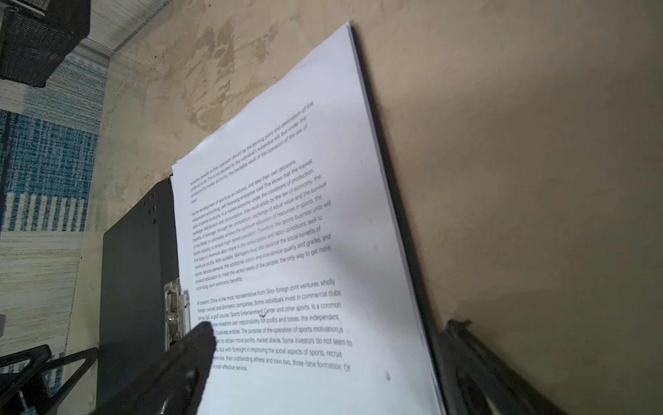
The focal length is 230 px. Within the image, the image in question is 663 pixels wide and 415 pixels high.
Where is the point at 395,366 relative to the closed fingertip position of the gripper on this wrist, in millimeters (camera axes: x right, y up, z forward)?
(33, -20, 15)

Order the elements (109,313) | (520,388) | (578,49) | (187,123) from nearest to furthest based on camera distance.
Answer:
(520,388), (578,49), (187,123), (109,313)

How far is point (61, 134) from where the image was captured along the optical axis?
0.490 meters

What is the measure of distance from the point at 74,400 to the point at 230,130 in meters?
0.565

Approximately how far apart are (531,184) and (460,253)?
0.116 ft

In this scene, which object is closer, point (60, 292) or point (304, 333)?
point (304, 333)

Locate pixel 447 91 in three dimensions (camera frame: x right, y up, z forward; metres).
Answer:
(0.055, 0.049, 0.107)

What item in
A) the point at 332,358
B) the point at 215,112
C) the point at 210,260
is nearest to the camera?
the point at 332,358

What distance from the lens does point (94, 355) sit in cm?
35.0

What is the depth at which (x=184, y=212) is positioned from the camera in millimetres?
234

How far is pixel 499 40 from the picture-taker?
0.320 feet

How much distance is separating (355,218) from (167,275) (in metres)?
0.224

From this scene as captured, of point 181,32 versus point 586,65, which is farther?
point 181,32

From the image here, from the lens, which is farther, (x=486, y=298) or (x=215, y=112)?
(x=215, y=112)

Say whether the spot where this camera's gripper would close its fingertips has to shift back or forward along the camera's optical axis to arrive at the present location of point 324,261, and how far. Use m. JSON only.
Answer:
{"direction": "forward", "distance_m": 0.042}

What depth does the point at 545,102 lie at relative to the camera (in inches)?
3.45

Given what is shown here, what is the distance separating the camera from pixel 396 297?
0.112m

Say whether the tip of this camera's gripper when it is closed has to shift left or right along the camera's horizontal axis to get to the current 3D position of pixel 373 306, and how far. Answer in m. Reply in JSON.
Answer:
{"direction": "right", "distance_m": 0.024}

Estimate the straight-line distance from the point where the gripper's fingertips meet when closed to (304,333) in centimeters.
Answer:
5.1

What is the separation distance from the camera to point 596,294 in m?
0.076

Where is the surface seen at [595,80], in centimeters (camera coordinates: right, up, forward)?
(9.3, 4.1, 8.1)

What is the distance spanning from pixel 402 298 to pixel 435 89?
0.309 feet

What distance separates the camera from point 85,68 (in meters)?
0.510

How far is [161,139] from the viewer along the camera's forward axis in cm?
29.1

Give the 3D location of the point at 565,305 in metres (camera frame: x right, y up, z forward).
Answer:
(0.082, -0.033, 0.080)

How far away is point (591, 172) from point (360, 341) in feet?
0.371

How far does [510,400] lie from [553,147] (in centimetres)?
8.0
